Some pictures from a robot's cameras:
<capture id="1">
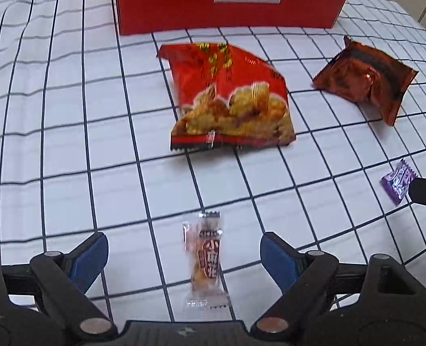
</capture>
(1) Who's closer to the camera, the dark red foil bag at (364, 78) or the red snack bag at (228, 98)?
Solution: The red snack bag
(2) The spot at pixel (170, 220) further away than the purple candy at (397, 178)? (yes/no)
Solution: No
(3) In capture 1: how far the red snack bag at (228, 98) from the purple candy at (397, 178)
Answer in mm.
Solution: 179 millimeters
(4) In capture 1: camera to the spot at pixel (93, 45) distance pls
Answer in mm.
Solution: 278 millimeters
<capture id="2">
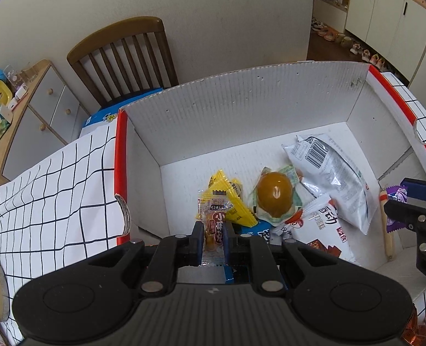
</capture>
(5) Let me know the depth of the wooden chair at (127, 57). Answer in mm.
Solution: 727 millimeters
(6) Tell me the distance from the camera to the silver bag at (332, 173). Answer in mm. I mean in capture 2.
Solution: 189 millimeters
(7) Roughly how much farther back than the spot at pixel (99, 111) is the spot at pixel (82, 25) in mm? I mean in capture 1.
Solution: 54 millimeters
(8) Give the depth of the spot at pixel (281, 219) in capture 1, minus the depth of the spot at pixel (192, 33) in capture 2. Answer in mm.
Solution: -535 millimeters
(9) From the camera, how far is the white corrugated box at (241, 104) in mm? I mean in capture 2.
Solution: 194 millimeters
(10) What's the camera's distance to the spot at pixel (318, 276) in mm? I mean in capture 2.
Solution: 60 millimeters
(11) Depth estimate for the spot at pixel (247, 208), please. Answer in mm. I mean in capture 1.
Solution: 217 millimeters
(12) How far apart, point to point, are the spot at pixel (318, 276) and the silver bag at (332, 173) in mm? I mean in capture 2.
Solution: 161 millimeters
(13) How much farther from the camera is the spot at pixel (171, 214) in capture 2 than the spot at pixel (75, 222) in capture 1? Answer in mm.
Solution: 31 millimeters
